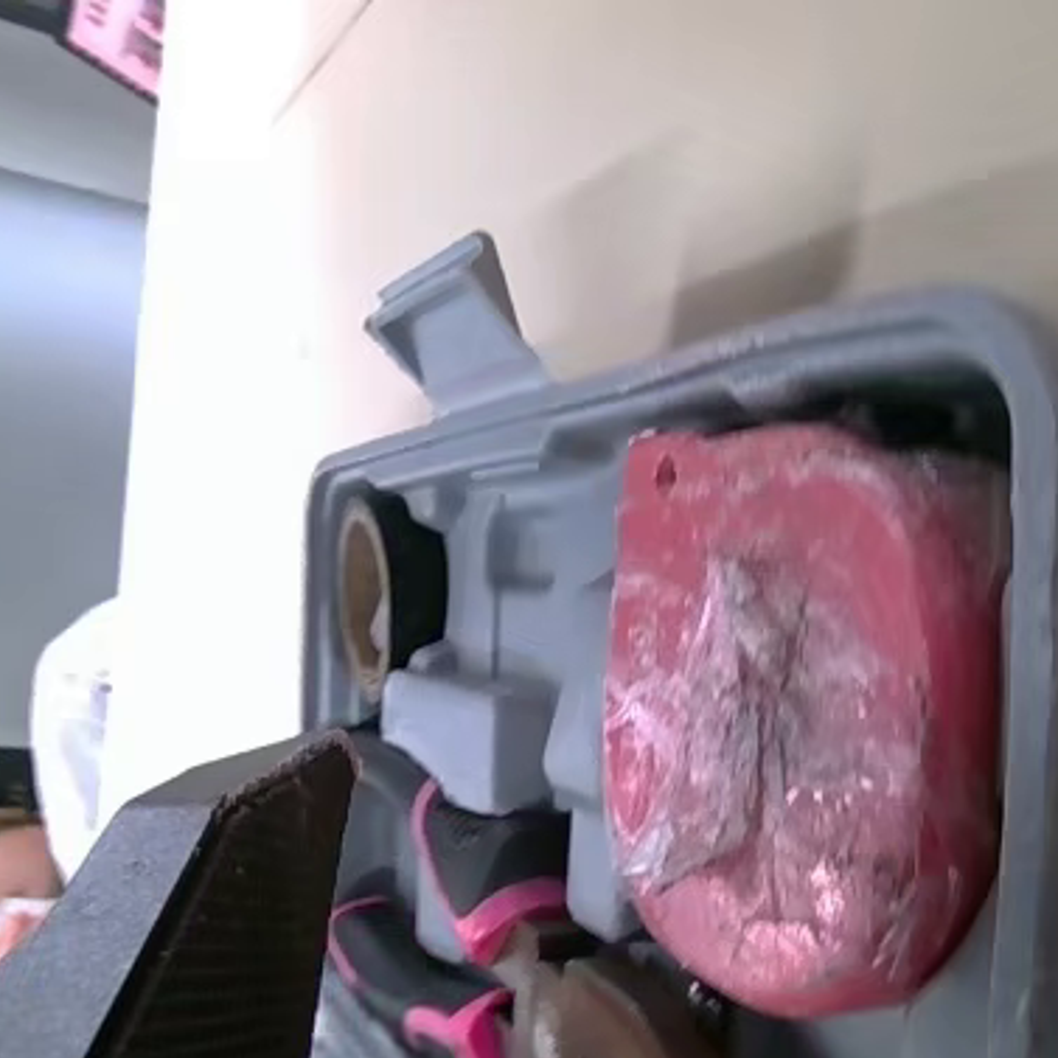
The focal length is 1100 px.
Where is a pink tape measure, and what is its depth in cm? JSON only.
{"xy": [801, 731], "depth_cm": 9.1}
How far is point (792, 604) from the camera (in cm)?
8.8
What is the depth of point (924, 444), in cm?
8.9
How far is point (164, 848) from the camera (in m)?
0.071
